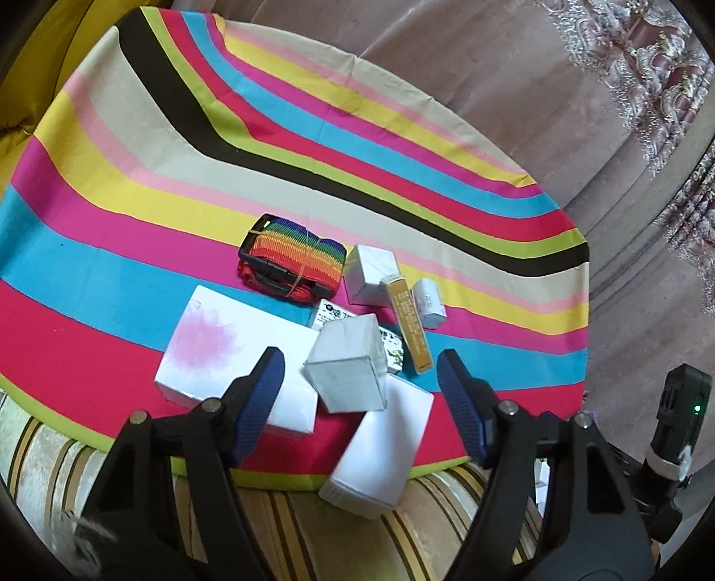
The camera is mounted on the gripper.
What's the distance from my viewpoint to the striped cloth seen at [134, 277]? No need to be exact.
15 cm from the camera.
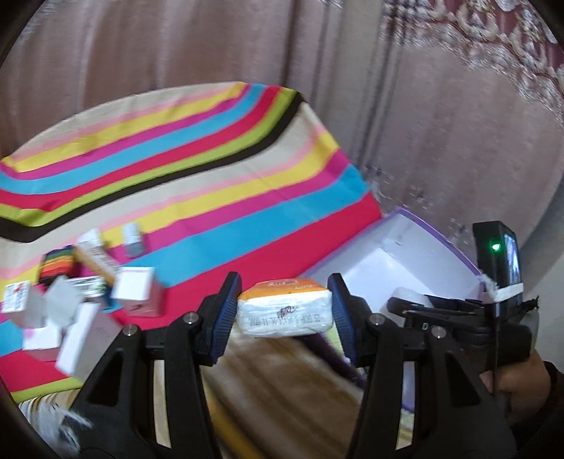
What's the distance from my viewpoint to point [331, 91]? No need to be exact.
66 cm from the camera.
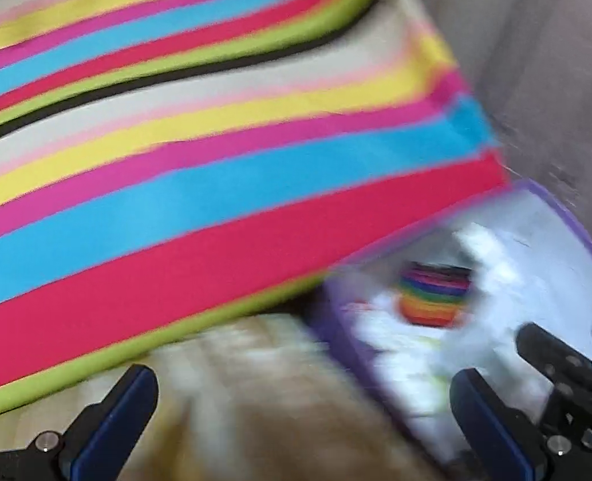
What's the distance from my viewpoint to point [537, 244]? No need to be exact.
37 cm from the camera.
